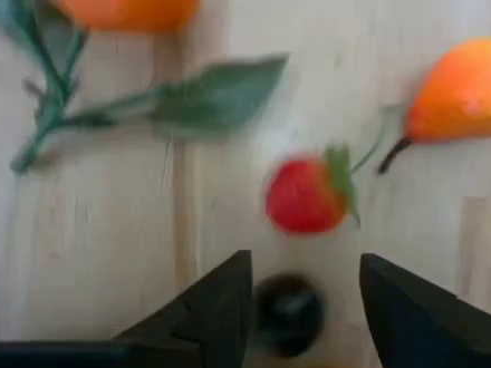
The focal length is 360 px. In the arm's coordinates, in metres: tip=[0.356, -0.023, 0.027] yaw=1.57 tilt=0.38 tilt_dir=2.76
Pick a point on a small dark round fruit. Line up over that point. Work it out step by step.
Small dark round fruit: at (289, 315)
Where the gripper would land: (297, 259)
Error right in the image ~ -0.004 m
Error up in the image ~ -0.018 m
Image right, in the arm's axes = (cos(yaw), sin(yaw)) = (cos(1.57), sin(1.57)) = (0.001, 1.000)
Image up, in the arm's axes = (-sin(yaw), cos(yaw)) = (-1.000, 0.001)
Move = error right * image right + error up * image up = -0.004 * (0.001, 1.000) + (-0.018) * (-1.000, 0.001) = (0.018, -0.004) m
Goal = tip + move = (0.356, -0.023) + (0.018, -0.004) = (0.374, -0.027) m
Length of the move = sqrt(0.018**2 + (-0.004)**2) = 0.018 m
Already lined up (within 0.02 m)? 0.018 < 0.02, so yes
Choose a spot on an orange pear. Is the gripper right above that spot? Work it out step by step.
Orange pear: at (471, 90)
Where the gripper would land: (297, 259)
Error right in the image ~ 0.045 m
Error up in the image ~ 0.051 m
Image right, in the arm's axes = (cos(yaw), sin(yaw)) = (cos(1.57), sin(1.57)) = (0.001, 1.000)
Image up, in the arm's axes = (-sin(yaw), cos(yaw)) = (-1.000, 0.001)
Move = error right * image right + error up * image up = 0.045 * (0.001, 1.000) + 0.051 * (-1.000, 0.001) = (-0.051, 0.045) m
Goal = tip + move = (0.356, -0.023) + (-0.051, 0.045) = (0.305, 0.022) m
Length of the move = sqrt((-0.051)**2 + 0.045**2) = 0.068 m
Lined up (within 0.02 m)? 0.068 >= 0.02, so no
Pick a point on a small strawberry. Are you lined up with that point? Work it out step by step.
Small strawberry: at (304, 195)
Where the gripper would land: (297, 259)
Error right in the image ~ 0.001 m
Error up in the image ~ 0.021 m
Image right, in the arm's axes = (cos(yaw), sin(yaw)) = (cos(1.57), sin(1.57)) = (0.001, 1.000)
Image up, in the arm's axes = (-sin(yaw), cos(yaw)) = (-1.000, 0.001)
Move = error right * image right + error up * image up = 0.001 * (0.001, 1.000) + 0.021 * (-1.000, 0.001) = (-0.021, 0.001) m
Goal = tip + move = (0.356, -0.023) + (-0.021, 0.001) = (0.335, -0.022) m
Length of the move = sqrt((-0.021)**2 + 0.001**2) = 0.021 m
Lined up (within 0.02 m)? 0.021 >= 0.02, so no
